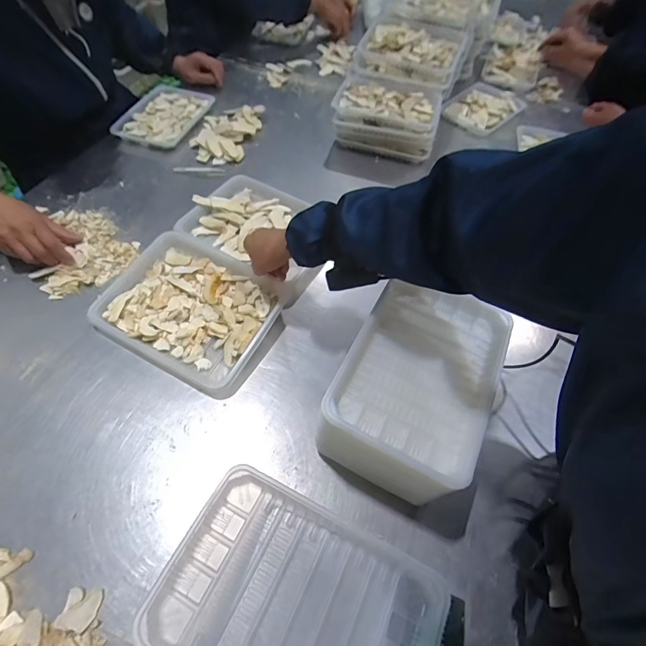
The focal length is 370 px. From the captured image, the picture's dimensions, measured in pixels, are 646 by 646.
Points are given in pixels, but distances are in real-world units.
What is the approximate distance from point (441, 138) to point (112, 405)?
93.6 cm

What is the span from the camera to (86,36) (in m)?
0.737

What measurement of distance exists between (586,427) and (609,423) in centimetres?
2.0

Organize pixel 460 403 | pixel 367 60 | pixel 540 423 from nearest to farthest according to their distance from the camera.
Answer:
pixel 460 403 → pixel 540 423 → pixel 367 60

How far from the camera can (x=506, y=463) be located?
509 millimetres

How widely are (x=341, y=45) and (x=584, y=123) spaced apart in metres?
0.738

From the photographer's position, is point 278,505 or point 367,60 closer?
point 278,505

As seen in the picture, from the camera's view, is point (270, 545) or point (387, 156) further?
point (387, 156)

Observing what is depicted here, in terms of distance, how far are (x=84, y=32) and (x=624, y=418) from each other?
103.4 centimetres

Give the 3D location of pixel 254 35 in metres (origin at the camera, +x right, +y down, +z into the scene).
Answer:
(-0.212, -0.892, 1.157)

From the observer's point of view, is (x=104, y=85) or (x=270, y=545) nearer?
(x=270, y=545)

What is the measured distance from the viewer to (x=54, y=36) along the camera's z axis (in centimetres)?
70.0

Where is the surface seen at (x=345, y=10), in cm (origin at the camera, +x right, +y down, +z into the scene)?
(7.3, -101.6, 121.4)

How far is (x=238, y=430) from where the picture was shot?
513 millimetres

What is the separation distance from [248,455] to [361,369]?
0.655 ft

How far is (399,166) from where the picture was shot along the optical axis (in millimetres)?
893

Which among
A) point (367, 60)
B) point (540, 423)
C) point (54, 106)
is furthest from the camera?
point (367, 60)

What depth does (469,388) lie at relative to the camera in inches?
16.82

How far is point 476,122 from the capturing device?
100.4 centimetres

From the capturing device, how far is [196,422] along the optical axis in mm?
517

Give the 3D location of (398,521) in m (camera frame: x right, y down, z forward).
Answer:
(0.094, 0.247, 0.464)

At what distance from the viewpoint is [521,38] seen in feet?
4.537

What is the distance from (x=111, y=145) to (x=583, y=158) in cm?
92.3
